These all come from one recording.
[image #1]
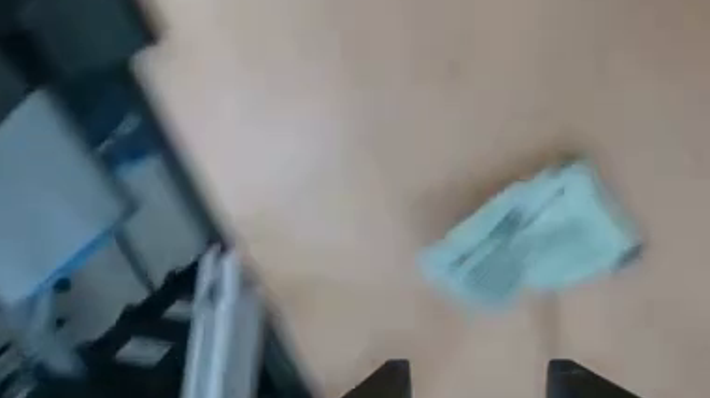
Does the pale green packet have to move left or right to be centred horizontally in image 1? Left
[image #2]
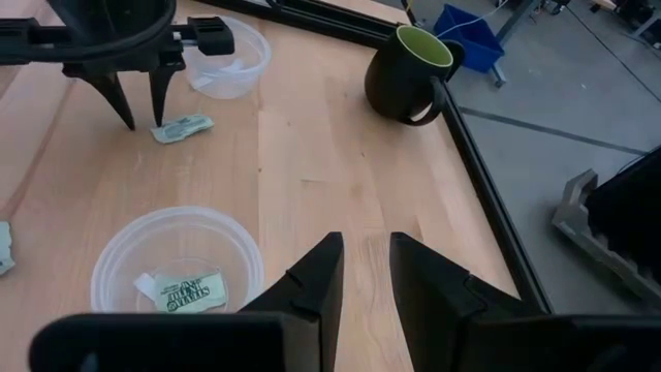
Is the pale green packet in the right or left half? Left
